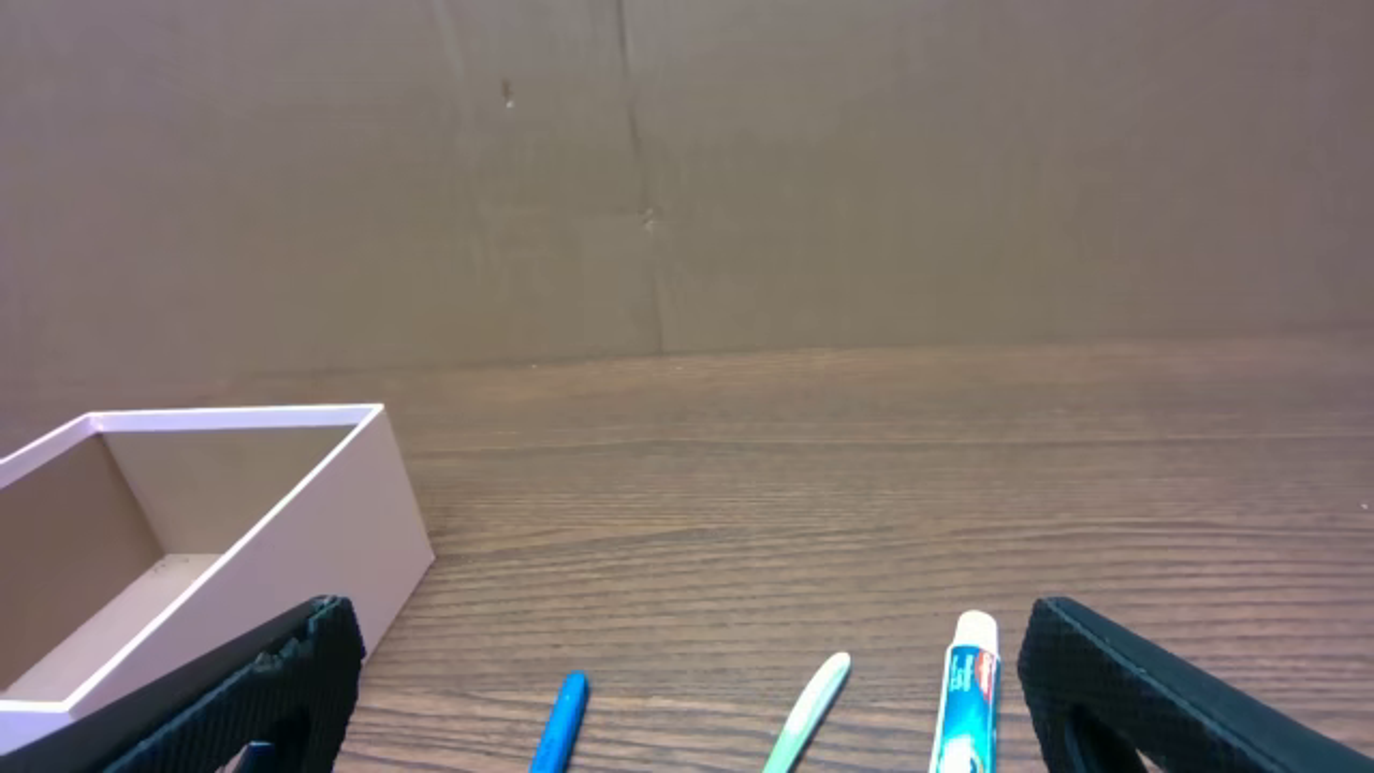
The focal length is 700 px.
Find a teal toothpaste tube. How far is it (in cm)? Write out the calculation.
Position in the image: (967, 726)
Edges: (942, 690), (998, 693)
Span in pixels = sqrt((998 - 942)^2 + (693 - 690)^2) = 56 px
Actual span: about 2.1 cm
Depth = focal length * actual span / span in pixels = 700 * 2.1 / 56 = 26.2 cm
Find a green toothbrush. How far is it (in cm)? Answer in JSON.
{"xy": [823, 688], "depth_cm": 29.1}
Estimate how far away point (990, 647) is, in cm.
29.1
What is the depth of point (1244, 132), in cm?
50.9
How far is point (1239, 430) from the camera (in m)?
0.445
